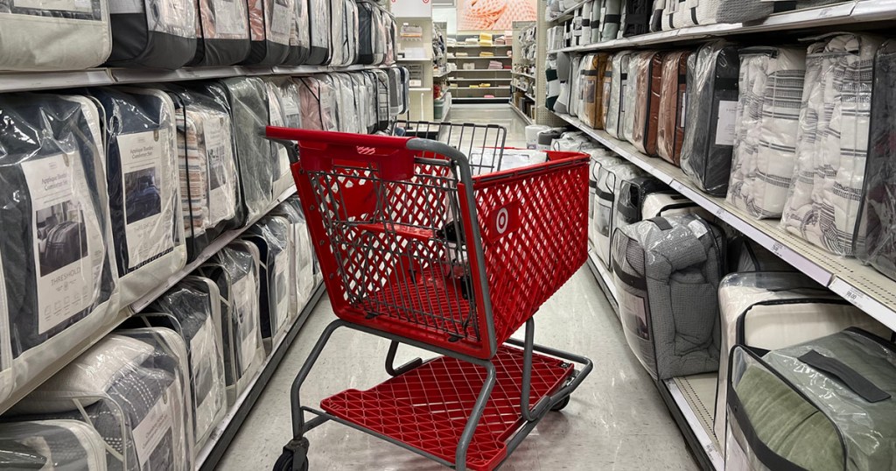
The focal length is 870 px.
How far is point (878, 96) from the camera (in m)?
1.963
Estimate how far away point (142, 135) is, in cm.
209.0
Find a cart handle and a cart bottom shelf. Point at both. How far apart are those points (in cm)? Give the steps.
Cart handle: at (349, 151), depth ≈ 224.2 cm
Cart bottom shelf: at (450, 404), depth ≈ 278.0 cm
Difference across the image ≈ 79.7 cm
Depth difference = 278.0 − 224.2 = 53.8 cm
Distance = √(difference across the image² + depth difference²) = √(79.7² + 53.8²) = 96.2 cm
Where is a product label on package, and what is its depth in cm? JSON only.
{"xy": [63, 239], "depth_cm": 179.5}
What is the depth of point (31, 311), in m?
1.727
